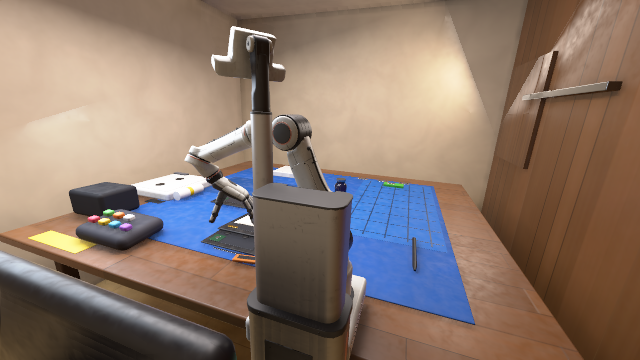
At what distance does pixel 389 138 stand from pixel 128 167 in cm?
260.4

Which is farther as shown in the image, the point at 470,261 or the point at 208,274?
the point at 470,261

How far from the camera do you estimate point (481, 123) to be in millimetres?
2594

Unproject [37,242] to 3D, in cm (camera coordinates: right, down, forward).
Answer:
(-138.0, 30.5, 122.8)

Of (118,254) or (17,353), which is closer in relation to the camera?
(17,353)

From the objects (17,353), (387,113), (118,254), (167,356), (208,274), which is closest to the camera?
(167,356)

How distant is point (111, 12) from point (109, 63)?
0.377m

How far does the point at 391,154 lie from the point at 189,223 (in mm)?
2270

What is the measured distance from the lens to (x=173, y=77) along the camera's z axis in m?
2.457

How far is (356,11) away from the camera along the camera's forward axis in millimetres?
2727

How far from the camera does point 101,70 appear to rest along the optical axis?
1.889 m

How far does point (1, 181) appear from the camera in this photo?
4.873 ft

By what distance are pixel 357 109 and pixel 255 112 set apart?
8.367 ft

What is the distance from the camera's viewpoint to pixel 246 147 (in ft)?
2.655

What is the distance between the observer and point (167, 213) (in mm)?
1588

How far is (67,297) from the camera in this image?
499mm

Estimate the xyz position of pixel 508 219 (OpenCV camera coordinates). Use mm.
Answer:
(1561, 327, 2081)

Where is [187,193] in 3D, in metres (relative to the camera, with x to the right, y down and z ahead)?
(-0.972, 0.099, 1.842)

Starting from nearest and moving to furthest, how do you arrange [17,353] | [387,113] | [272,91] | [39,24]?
[17,353] → [39,24] → [387,113] → [272,91]

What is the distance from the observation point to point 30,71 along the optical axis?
1.543m

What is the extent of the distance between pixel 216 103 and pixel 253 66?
109.50 inches

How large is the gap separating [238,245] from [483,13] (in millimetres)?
2948

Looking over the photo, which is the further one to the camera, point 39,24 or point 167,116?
point 167,116
